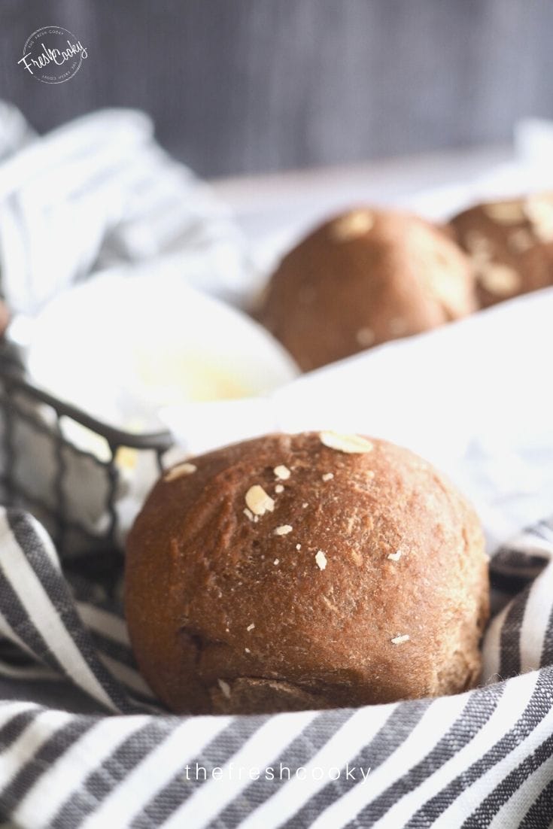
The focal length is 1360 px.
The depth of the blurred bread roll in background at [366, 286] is 40.5 centimetres.
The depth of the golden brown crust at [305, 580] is 28.5 centimetres.
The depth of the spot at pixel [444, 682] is 29.4 centimetres.
